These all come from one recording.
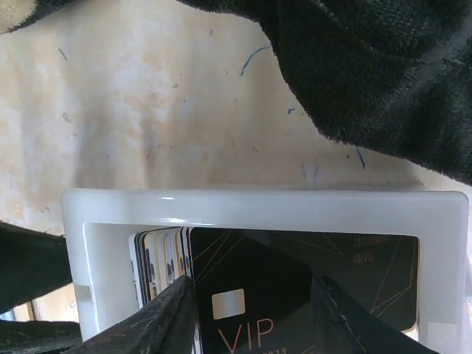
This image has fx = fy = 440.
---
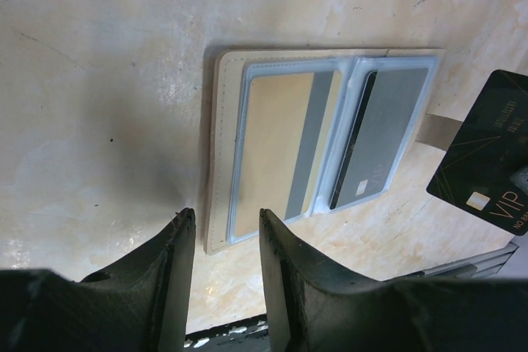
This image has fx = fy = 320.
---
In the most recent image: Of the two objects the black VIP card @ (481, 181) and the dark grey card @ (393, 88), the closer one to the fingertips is the dark grey card.
